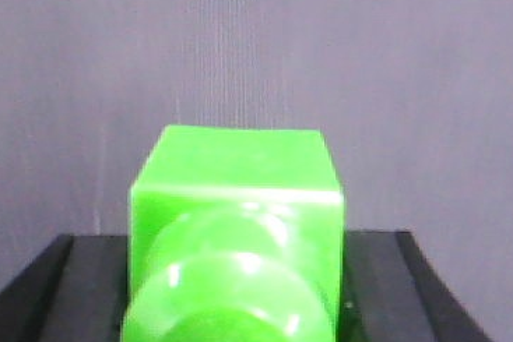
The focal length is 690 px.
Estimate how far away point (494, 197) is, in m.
0.310
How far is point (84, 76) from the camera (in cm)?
32.7
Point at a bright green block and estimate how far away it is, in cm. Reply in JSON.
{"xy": [235, 246], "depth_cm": 9.1}
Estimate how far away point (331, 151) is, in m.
0.318
